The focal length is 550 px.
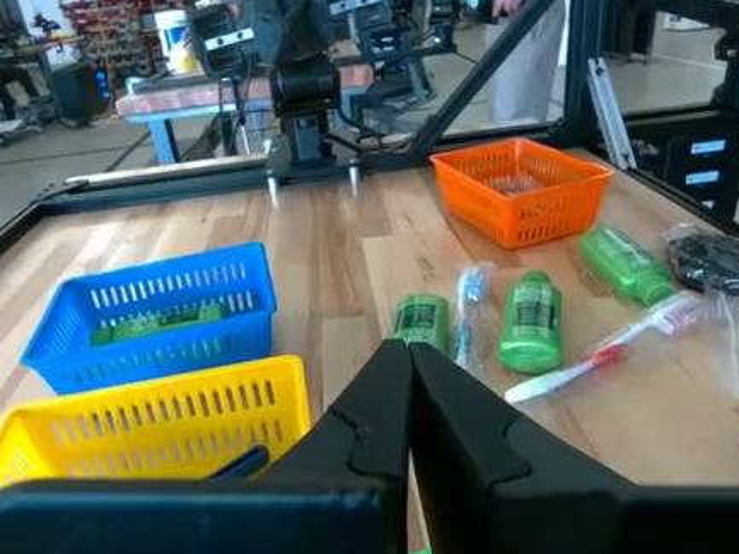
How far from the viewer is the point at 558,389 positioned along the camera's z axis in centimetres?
34.7

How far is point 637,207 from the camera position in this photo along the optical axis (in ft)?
1.932

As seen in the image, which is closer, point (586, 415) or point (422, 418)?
point (422, 418)

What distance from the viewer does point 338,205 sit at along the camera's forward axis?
0.687 metres

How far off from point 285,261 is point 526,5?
46.3 centimetres

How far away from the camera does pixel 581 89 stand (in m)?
0.757

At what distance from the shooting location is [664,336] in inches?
15.01

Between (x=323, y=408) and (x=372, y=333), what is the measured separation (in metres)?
0.089

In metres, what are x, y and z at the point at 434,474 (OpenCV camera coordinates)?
(0.010, 0.029, 0.082)

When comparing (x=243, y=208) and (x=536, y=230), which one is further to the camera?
(x=243, y=208)

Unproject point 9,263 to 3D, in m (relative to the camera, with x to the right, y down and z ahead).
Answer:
(-0.419, -0.016, 0.631)

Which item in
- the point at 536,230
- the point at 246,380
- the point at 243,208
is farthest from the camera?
the point at 243,208

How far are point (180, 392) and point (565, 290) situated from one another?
30.9cm

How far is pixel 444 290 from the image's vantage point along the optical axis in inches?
18.58

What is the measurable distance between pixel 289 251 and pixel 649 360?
35.3 centimetres

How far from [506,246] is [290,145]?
35.6 centimetres

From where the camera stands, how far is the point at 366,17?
1.777ft

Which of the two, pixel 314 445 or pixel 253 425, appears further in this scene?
pixel 253 425

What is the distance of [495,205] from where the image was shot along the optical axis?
51.7cm

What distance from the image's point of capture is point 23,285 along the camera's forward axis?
574mm

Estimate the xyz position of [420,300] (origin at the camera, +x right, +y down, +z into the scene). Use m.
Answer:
(0.037, 0.017, 0.402)

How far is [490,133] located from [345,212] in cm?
30.2

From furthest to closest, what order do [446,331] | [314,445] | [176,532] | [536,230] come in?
[536,230] → [446,331] → [314,445] → [176,532]
